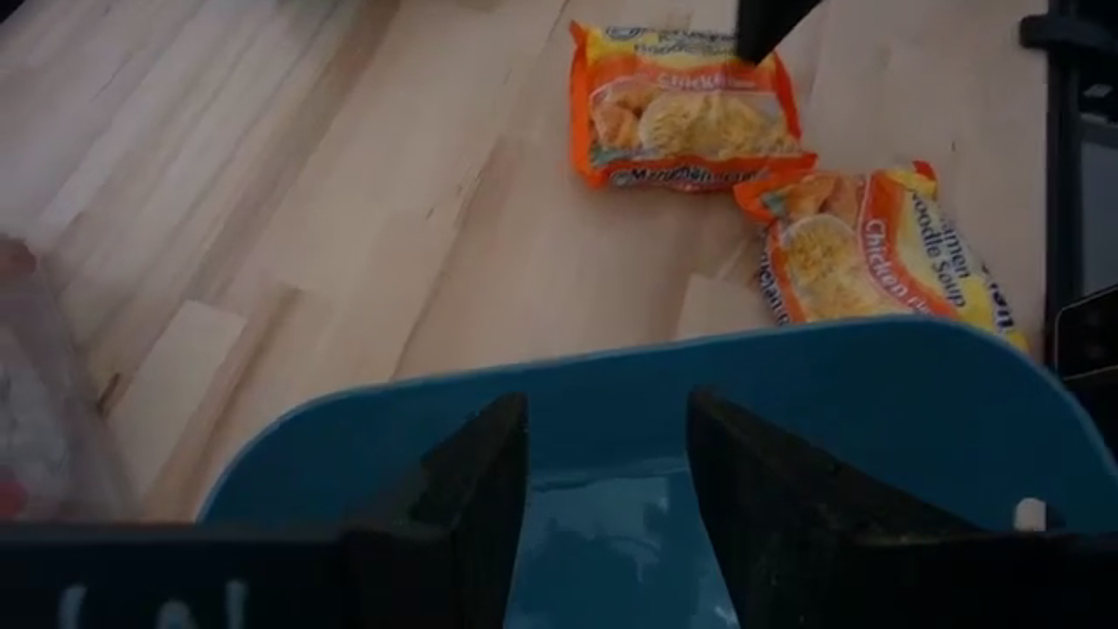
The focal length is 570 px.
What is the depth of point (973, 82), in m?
0.41
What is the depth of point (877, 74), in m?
0.41
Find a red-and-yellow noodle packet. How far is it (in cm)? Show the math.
Pixel: (685, 121)
Edge pixels: (572, 104), (797, 113)
Apparent size = √((797 − 572)² + (113 − 104)²) = 225 px
True size ≈ 13.6 cm
Depth = focal length × true size ÷ apparent size = 570 × 13.6 ÷ 225 = 34.5 cm
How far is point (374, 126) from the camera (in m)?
0.38
